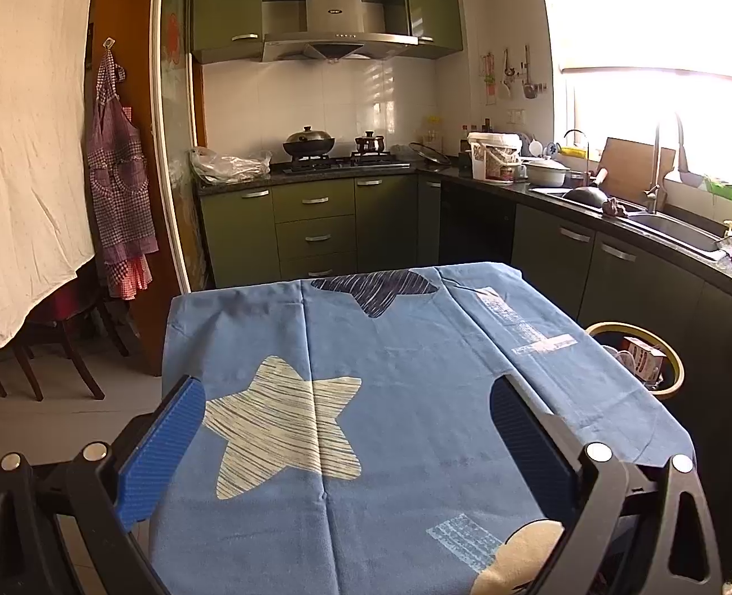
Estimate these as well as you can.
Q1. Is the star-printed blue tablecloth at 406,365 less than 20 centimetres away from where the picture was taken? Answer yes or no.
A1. no

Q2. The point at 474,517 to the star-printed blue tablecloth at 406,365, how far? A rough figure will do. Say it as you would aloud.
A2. twenty-three centimetres

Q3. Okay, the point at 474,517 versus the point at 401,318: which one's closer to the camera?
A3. the point at 474,517

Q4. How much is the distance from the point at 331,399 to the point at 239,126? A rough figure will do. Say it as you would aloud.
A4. two hundred twenty centimetres

